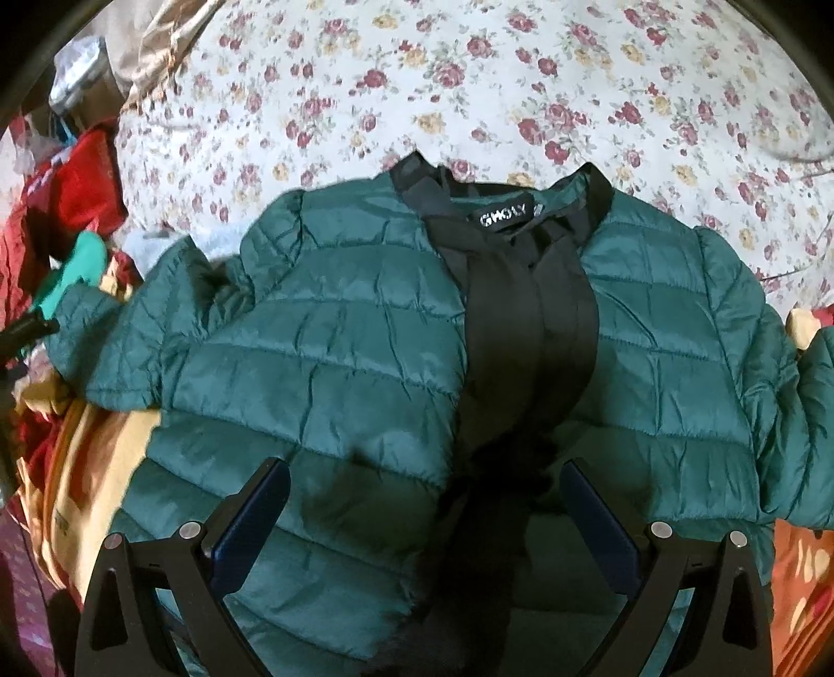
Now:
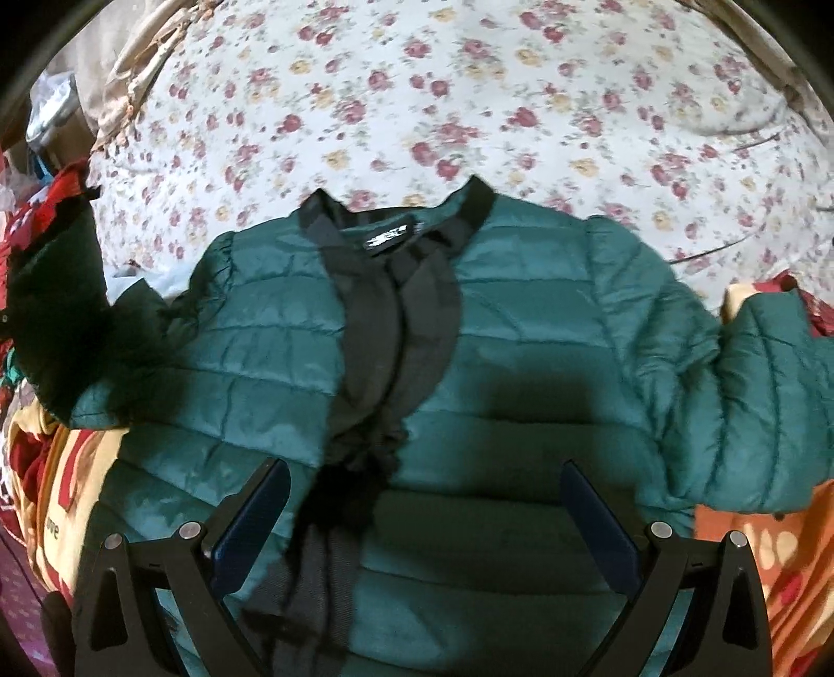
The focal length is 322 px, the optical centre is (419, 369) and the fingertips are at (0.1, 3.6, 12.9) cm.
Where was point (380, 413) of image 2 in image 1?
[524, 420]
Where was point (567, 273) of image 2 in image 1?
[687, 283]
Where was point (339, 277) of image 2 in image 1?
[449, 252]
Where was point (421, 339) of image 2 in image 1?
[559, 337]
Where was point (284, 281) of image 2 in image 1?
[374, 250]
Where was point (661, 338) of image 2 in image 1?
[764, 360]
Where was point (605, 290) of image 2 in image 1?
[719, 306]
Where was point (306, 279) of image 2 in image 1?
[404, 251]
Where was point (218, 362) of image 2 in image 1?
[291, 343]
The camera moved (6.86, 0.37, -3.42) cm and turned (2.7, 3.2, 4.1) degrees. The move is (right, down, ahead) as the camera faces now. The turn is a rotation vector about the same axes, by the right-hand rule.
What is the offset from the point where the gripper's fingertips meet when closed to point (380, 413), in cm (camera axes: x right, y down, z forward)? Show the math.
In image 1: (524, 420)
Lens distortion: small
Corrected for the turn = (524, 420) rotated by (-2.7, -3.2, -4.1) degrees = (509, 428)
Parallax in x = 509 − 380 = 129 px
Pixels from centre = 509 − 419 = 90 px
Depth = (focal length × move right − pixels from centre × move ahead) / parallax = (322 × 6.86 − 90 × (-3.42)) / 129 = (2208.92 − (-307.8)) / 129 = 2516.72 / 129 = 19.5 cm
Right of the camera = (x − centre x) × depth / focal length = (380 − 419) × 19.5 / 322 = -2.4 cm
Down from the camera = (y − centre y) × depth / focal length = (413 − 369) × 19.5 / 322 = 2.7 cm
Offset = (right, down, depth) − fingertips = (-2.4, 2.7, 19.5) − (0.1, 3.6, 12.9) = (-2.5, -0.9, 6.6) cm
Is that point where the fingertips would close? no
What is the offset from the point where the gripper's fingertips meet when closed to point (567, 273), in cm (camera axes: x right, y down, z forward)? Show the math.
In image 1: (687, 283)
Lens distortion: too large to triangulate
Depth by eye ≈ 21.3 cm
Right of the camera ≈ 11.0 cm
Down from the camera ≈ -7.1 cm
Offset = (right, down, depth) − fingertips = (11.0, -7.1, 21.3) − (0.1, 3.6, 12.9) = (10.9, -10.7, 8.4) cm
Is that point where the fingertips would close? no
